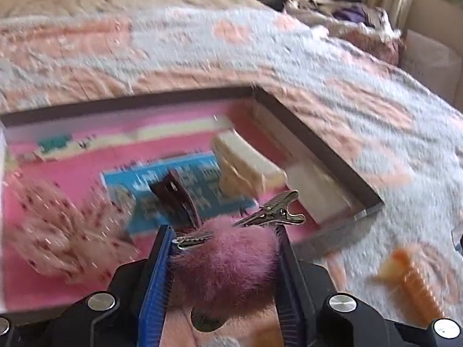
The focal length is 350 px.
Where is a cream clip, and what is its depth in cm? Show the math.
Pixel: (246, 170)
Endpoints: (223, 193), (258, 151)
Size in the image = sqrt((258 - 223)**2 + (193 - 151)**2) = 55 px
Actual size ~ 4.9 cm
Distance from the camera = focal length * actual size / size in the image = 350 * 4.9 / 55 = 31.2 cm
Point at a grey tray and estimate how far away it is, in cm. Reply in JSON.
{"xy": [341, 171], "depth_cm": 31.4}
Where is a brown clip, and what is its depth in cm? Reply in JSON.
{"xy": [176, 200], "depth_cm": 27.3}
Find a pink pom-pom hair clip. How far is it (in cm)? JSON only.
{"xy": [228, 263], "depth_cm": 10.4}
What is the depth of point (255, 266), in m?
0.102
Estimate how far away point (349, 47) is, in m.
0.736
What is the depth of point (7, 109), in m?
0.375
